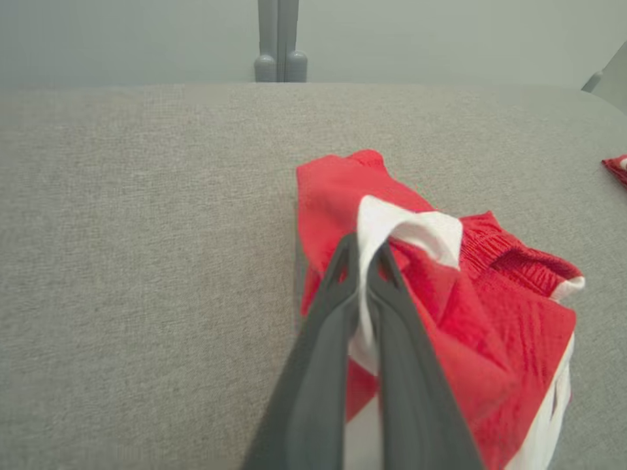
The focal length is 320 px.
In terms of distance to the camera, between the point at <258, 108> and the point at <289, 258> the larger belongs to the point at <258, 108>.
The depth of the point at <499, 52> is 28.0 in.
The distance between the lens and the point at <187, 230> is 8.5 in.
